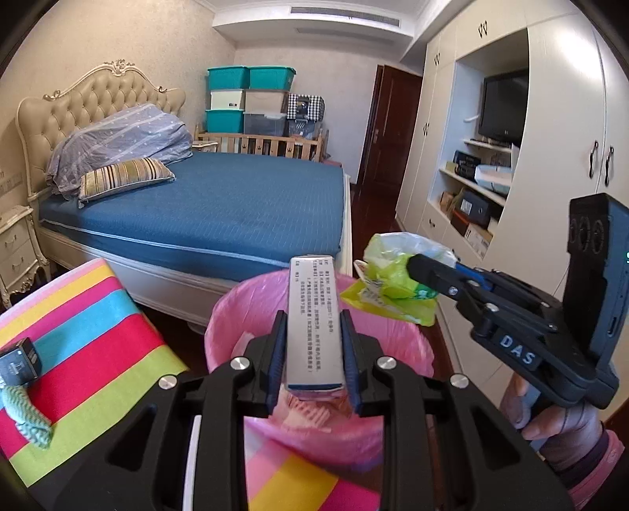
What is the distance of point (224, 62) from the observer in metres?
2.642

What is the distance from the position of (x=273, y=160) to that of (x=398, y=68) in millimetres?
2857

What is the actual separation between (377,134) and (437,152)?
1.816 metres

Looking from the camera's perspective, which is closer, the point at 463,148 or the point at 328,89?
the point at 463,148

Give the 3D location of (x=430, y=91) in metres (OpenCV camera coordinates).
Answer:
(1.151, -1.661, 1.773)

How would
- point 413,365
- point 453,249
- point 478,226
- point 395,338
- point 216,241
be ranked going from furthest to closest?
1. point 453,249
2. point 478,226
3. point 216,241
4. point 395,338
5. point 413,365

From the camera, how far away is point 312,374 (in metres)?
0.094

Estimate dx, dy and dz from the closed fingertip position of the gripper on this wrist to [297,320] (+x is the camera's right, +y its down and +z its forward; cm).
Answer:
(-0.7, -0.6, -2.1)

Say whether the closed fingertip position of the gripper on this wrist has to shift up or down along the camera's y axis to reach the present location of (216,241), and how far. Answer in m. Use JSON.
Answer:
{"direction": "up", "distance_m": 0.091}

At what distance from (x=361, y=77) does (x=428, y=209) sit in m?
2.664

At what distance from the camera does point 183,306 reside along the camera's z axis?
0.838 meters

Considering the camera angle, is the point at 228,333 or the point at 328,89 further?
the point at 328,89

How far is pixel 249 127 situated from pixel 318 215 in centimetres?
251.1

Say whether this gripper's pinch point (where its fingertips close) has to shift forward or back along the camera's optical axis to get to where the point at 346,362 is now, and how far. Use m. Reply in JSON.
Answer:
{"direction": "back", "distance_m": 0.044}

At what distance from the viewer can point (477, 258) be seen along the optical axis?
100.0 centimetres

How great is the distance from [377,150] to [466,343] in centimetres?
308.3

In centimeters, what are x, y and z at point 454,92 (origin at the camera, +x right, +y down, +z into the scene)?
(109.3, -129.5, 131.5)

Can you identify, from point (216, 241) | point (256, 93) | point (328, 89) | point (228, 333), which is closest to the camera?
point (228, 333)

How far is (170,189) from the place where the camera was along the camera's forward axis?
981 mm

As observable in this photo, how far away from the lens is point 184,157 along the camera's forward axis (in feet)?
5.617

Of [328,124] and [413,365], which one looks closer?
[413,365]

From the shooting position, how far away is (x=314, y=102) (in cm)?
250.5

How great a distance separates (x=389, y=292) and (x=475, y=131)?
2050 millimetres

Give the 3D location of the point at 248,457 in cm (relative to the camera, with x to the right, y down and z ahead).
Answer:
(-5.2, 15.7, 13.9)

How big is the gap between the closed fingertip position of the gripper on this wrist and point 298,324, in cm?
2.4

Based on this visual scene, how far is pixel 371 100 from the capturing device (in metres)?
3.090

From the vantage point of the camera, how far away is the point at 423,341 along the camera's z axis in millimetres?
238
